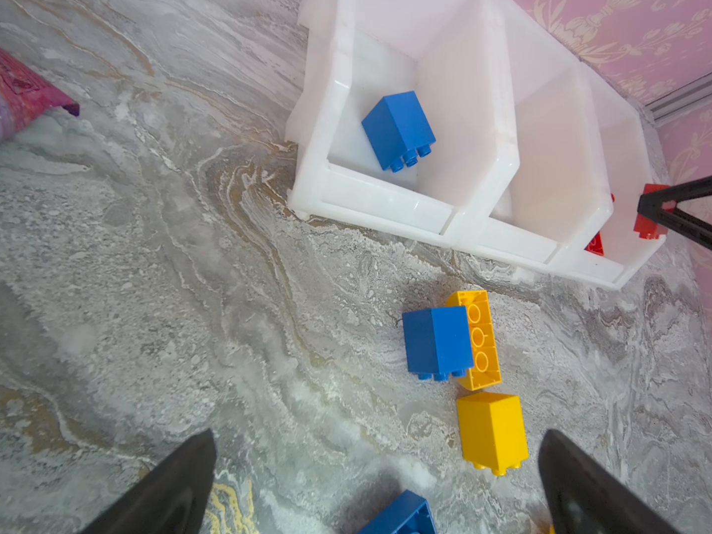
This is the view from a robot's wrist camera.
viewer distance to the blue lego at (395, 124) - 9.0 in
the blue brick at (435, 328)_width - 1.7 in
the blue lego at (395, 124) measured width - 1.7 in
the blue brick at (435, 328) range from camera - 8.3 in
